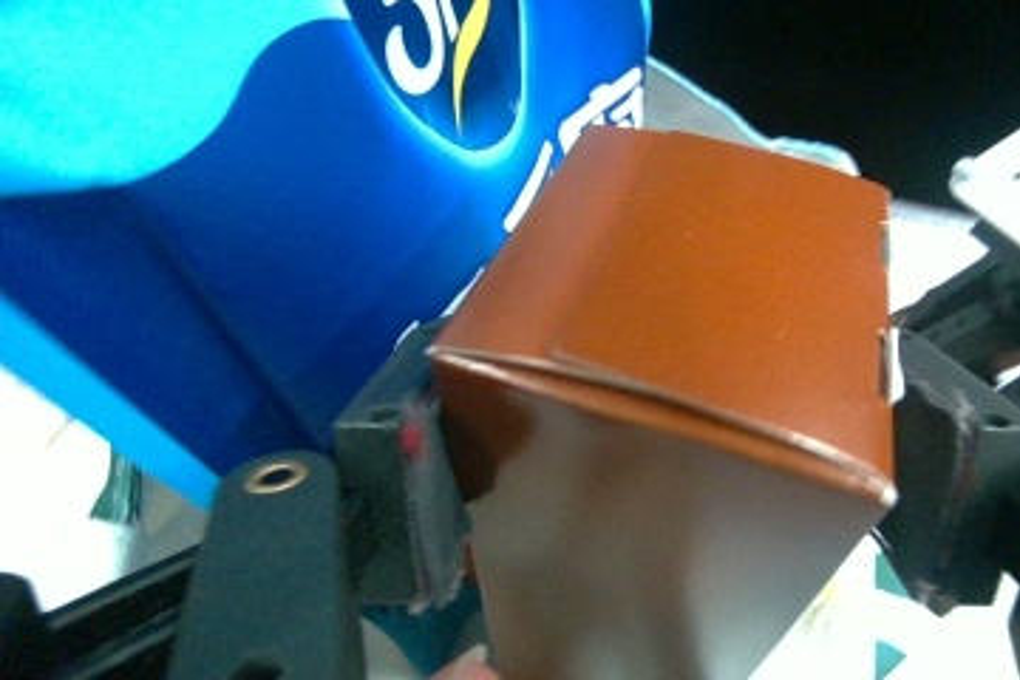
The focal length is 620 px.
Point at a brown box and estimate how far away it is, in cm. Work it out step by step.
Position in the image: (681, 352)
Edges: (443, 403), (888, 403)
Size in pixels = 888 - 443 = 445 px
Real size ~ 5.3 cm
Depth = focal length * real size / size in pixels = 620 * 5.3 / 445 = 7.4 cm
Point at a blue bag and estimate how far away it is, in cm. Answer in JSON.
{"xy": [213, 213], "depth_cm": 7.1}
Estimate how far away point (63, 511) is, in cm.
24.3
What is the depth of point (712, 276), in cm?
8.0
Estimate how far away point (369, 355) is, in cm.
9.0
